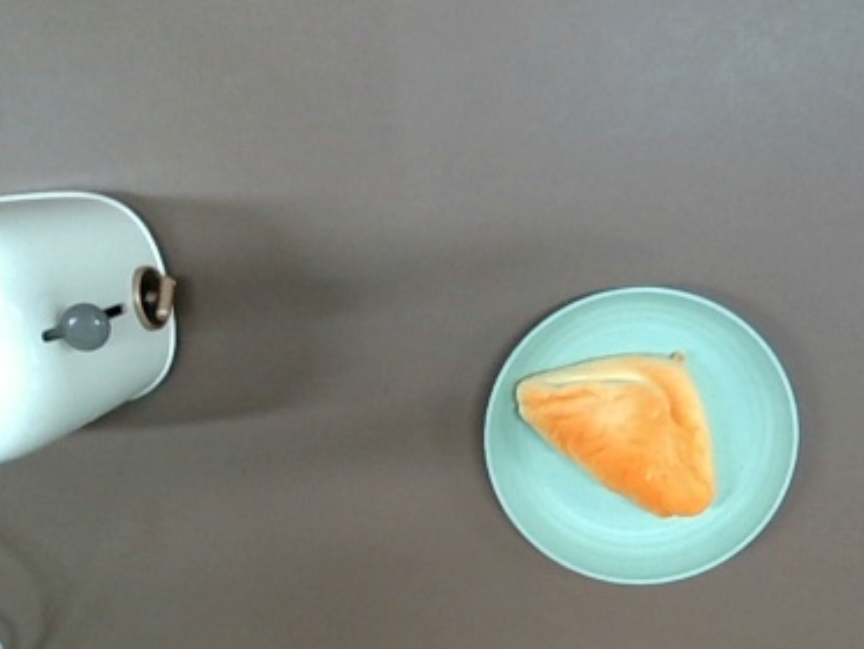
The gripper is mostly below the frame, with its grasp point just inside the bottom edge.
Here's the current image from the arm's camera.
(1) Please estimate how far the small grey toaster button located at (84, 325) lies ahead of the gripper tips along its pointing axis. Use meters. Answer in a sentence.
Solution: Depth-wise, along the approach, the small grey toaster button located at (84, 325) lies in front of the fingers by 0.287 meters.
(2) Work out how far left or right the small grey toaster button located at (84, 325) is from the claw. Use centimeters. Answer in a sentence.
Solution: The off-center distance of the small grey toaster button located at (84, 325) from the gripper centerline is 22.1 centimeters left.
